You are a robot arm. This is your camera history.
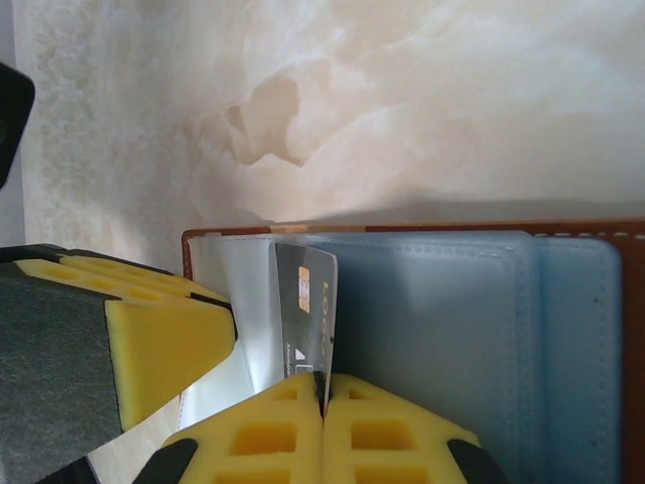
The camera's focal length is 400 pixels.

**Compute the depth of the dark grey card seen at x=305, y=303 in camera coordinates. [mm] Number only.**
98

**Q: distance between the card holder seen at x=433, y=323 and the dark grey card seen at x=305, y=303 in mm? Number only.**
34

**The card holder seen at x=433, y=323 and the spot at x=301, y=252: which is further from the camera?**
spot at x=301, y=252

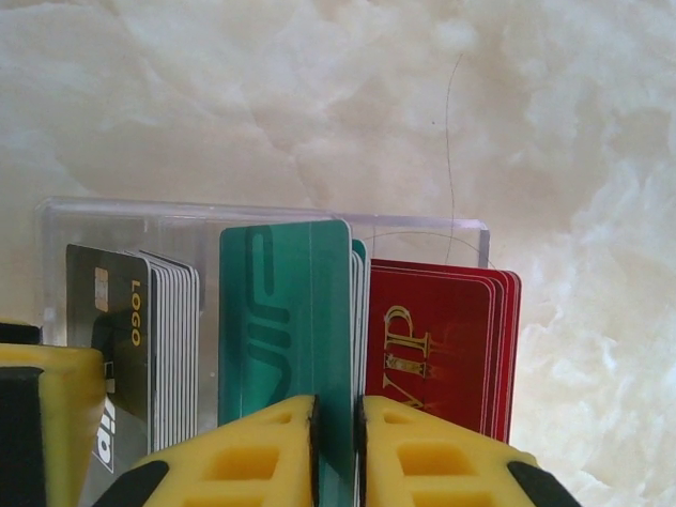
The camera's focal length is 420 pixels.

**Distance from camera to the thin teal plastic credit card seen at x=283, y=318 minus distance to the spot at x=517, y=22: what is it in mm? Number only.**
-73

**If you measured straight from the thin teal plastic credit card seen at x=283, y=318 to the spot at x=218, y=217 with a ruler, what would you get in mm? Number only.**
62

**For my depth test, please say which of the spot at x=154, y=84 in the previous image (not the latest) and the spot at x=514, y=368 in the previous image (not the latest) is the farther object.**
spot at x=154, y=84 in the previous image (not the latest)

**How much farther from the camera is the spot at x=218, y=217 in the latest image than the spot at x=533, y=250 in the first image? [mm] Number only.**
82

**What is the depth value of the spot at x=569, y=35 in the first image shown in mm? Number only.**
65

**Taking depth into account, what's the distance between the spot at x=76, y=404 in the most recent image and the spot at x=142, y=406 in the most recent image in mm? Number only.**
14

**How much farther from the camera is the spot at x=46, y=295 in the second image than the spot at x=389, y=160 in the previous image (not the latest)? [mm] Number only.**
39

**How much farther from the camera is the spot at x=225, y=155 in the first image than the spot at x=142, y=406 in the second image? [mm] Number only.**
52

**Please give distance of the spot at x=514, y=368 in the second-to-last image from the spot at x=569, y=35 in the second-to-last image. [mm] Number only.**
56

